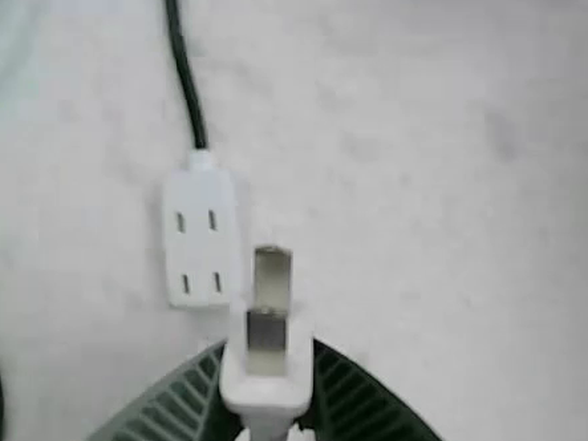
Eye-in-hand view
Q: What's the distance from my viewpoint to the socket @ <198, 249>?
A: 22 centimetres
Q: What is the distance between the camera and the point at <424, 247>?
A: 21 centimetres
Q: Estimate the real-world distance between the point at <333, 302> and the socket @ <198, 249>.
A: 5 centimetres
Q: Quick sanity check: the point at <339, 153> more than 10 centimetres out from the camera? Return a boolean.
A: true
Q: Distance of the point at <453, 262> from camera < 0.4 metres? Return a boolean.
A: true
